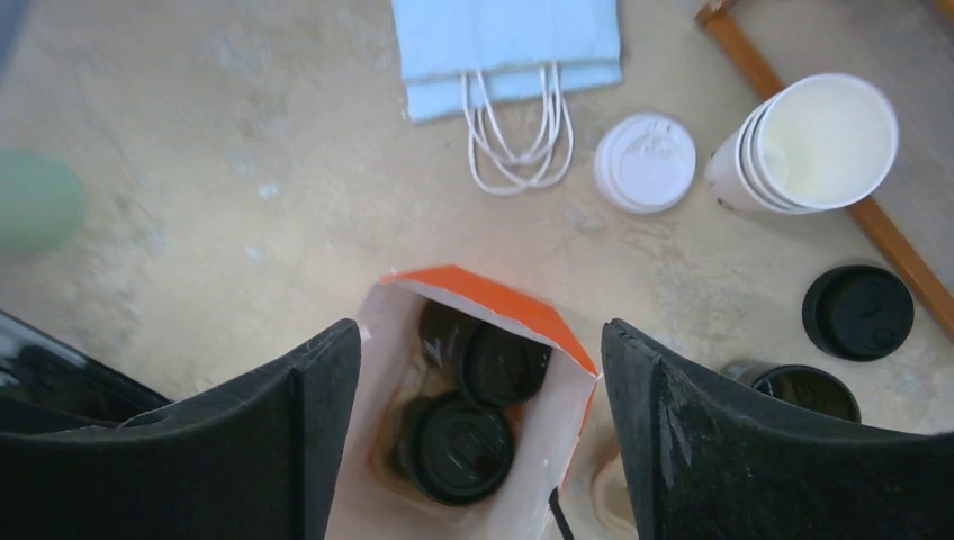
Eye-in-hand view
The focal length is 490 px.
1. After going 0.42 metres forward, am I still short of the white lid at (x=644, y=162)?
no
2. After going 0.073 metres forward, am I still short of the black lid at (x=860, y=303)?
yes
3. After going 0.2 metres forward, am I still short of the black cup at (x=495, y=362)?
no
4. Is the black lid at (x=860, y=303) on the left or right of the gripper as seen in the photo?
right
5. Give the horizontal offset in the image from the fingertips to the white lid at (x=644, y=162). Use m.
right: 0.144 metres
